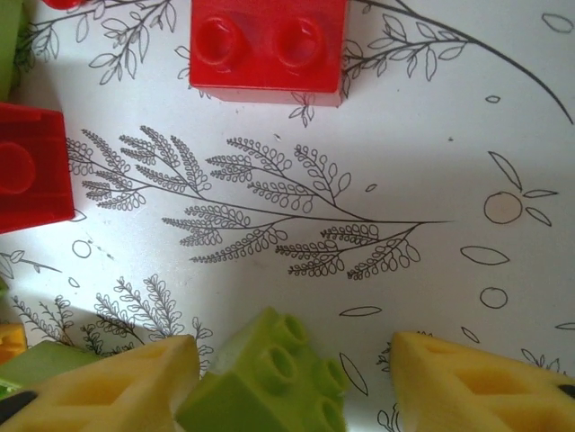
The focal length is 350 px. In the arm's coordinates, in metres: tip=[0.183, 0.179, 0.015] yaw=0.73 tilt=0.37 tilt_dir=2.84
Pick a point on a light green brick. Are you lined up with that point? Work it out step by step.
Light green brick: pixel (266, 382)
Where the gripper would land: (294, 349)
Offset right in the picture ≈ -0.002 m
Offset up in the picture ≈ 0.003 m
Picture right, in the arm's axes = (cos(yaw), sin(yaw)) = (cos(0.73), sin(0.73)) = (0.745, 0.667)
Picture up, in the arm's axes = (-sin(yaw), cos(yaw)) = (-0.667, 0.745)
Move = offset right · picture right + offset up · picture up = -0.002 · (0.745, 0.667) + 0.003 · (-0.667, 0.745) = (-0.003, 0.001) m
Target = tip + move = (0.183, 0.179) + (-0.003, 0.001) = (0.180, 0.180) m
Distance to move = √((-0.003)² + 0.001²) = 0.003 m
Lined up (within 0.02 m)? 0.003 < 0.02, so yes
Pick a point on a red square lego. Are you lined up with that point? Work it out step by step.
Red square lego: pixel (258, 49)
Where the gripper would land: (294, 349)
Offset right in the picture ≈ -0.003 m
Offset up in the picture ≈ 0.071 m
Picture right, in the arm's axes = (cos(yaw), sin(yaw)) = (cos(0.73), sin(0.73)) = (0.745, 0.667)
Picture up, in the arm's axes = (-sin(yaw), cos(yaw)) = (-0.667, 0.745)
Move = offset right · picture right + offset up · picture up = -0.003 · (0.745, 0.667) + 0.071 · (-0.667, 0.745) = (-0.050, 0.051) m
Target = tip + move = (0.183, 0.179) + (-0.050, 0.051) = (0.133, 0.230) m
Distance to move = √((-0.050)² + 0.051²) = 0.071 m
Lined up (within 0.02 m)? 0.071 ≥ 0.02, so no
